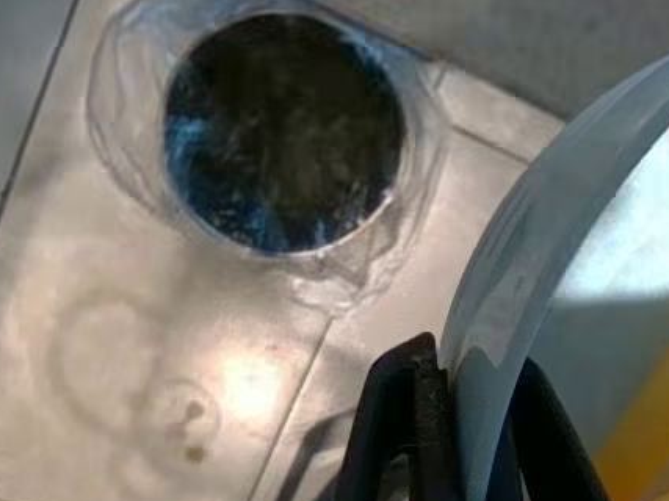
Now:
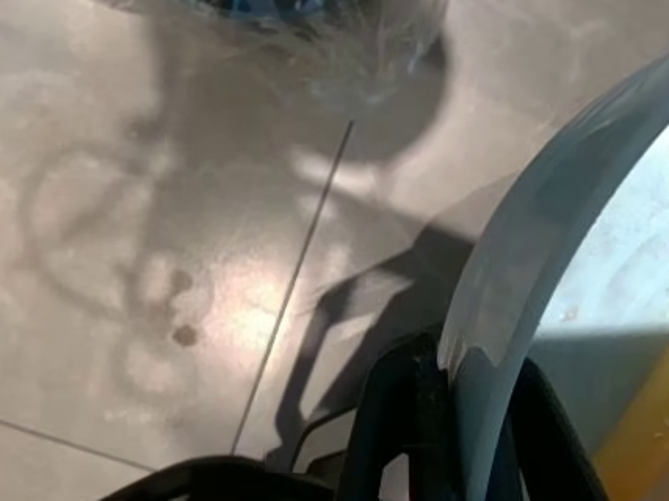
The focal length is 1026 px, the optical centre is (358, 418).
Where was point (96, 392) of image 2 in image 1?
[116, 495]
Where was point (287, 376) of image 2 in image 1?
[276, 492]
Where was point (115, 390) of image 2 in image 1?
[132, 495]
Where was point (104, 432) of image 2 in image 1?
out of view
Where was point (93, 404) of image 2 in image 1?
out of view
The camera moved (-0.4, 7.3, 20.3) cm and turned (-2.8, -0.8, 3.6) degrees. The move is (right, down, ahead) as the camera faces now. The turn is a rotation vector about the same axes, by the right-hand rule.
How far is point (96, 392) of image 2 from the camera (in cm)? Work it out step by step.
In image 1: (116, 495)
Lens distortion: small
Without the rotation = (116, 495) rotated by (2.8, 0.8, -3.6) degrees = (135, 459)
Disparity in y = 459 - 392 = 67 px
Pixels from centre = 459 - 418 = 41 px
Depth = (focal length * move down - pixels from centre * move ahead) / disparity = (1026 * 7.3 - 41 * 20.3) / 67 = (7489.8 - 832.3) / 67 = 6657.5 / 67 = 99.4 cm
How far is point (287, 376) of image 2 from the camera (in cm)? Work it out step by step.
In image 1: (276, 492)
Lens distortion: small
Without the rotation = (276, 492) rotated by (2.8, 0.8, -3.6) degrees = (294, 446)
Disparity in y = 446 - 376 = 70 px
Pixels from centre = 446 - 418 = 28 px
Depth = (focal length * move down - pixels from centre * move ahead) / disparity = (1026 * 7.3 - 28 * 20.3) / 70 = (7489.8 - 568.4) / 70 = 6921.4 / 70 = 98.9 cm
